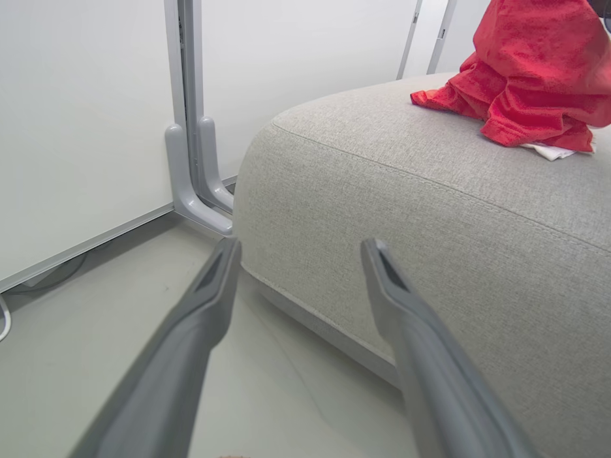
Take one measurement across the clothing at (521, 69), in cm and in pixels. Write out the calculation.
Real span: about 16.0 cm
Opposite edges: (476, 31), (590, 127)
Apparent span = sqrt((590 - 476)^2 + (127 - 31)^2) = 149 px
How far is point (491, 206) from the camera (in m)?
0.28
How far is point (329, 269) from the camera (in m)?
0.38
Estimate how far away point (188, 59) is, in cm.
57.6
